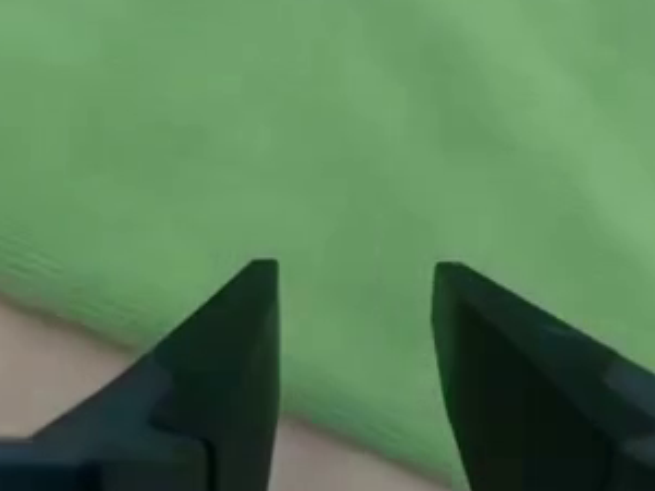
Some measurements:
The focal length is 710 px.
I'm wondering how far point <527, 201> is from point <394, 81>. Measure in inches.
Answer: 1.8in.
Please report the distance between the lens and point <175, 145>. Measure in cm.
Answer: 16.1cm.
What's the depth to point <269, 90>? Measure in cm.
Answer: 17.2cm.
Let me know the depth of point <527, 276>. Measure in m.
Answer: 0.175m.
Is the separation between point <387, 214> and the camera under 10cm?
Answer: No.
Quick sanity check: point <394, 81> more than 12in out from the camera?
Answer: No.
